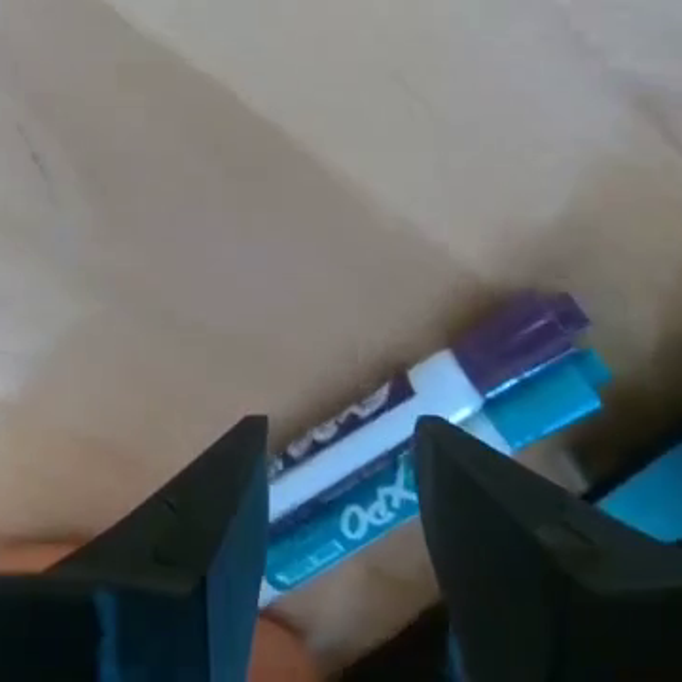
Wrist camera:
The gripper tips — how far from the purple-capped marker @ (451, 394)? I need it in m.
about 0.046 m
Report the distance the blue marker @ (537, 402) lies ahead of the fingertips along the gripper's heading. I need it in m.
about 0.035 m
I need to line up with the blue marker @ (537, 402). How far sideways? I need it in m.
right 0.046 m
